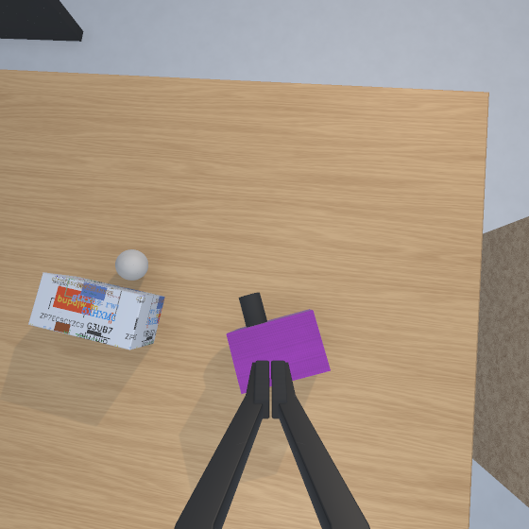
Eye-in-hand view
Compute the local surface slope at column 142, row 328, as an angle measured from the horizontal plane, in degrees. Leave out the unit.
90
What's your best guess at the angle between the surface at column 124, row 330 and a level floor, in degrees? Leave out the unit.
0
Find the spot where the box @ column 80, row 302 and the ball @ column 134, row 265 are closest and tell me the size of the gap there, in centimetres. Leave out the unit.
0.9
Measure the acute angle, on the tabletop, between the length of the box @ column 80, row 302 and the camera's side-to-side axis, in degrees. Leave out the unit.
12
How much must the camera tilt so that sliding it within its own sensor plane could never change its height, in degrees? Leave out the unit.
9
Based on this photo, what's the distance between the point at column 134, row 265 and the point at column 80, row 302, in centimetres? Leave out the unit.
5.8
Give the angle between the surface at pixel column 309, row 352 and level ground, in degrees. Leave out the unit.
0
